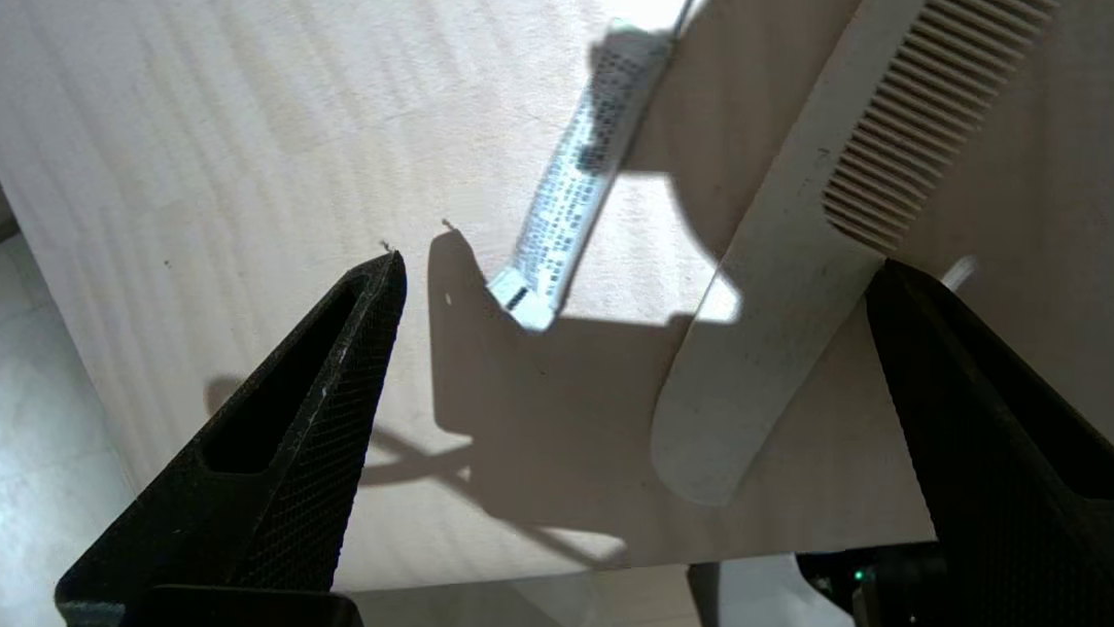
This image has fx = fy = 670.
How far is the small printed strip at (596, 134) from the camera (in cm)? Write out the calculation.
Physical span ≈ 6.2 cm
Edge pixels: (514, 318), (644, 30)
Span in the image = sqrt((644 - 514)^2 + (318 - 30)^2) = 316 px
Distance = focal length * physical span / span in the image = 670 * 6.2 / 316 = 13.1 cm
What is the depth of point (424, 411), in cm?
15.7
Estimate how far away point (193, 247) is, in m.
0.162
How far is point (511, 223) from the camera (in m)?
0.136
